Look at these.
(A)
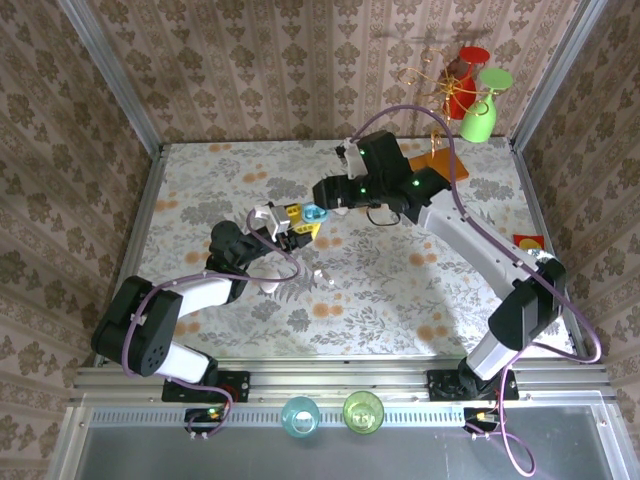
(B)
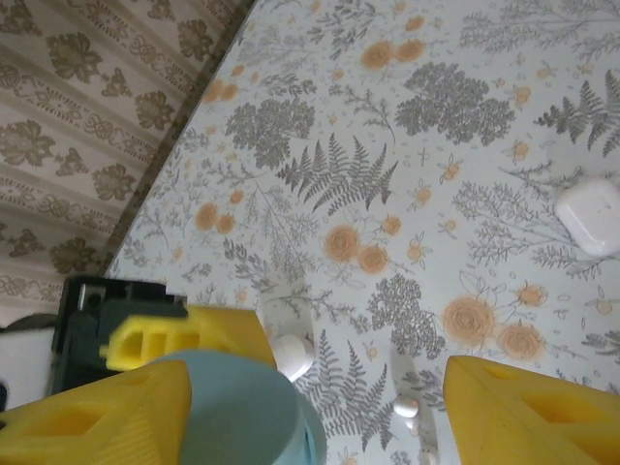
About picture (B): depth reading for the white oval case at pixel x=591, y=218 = 11.2 inches.
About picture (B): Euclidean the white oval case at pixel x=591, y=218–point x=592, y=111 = 4.2 inches.
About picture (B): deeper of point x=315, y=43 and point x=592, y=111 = Point x=315, y=43.
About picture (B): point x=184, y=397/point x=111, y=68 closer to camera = Point x=184, y=397.
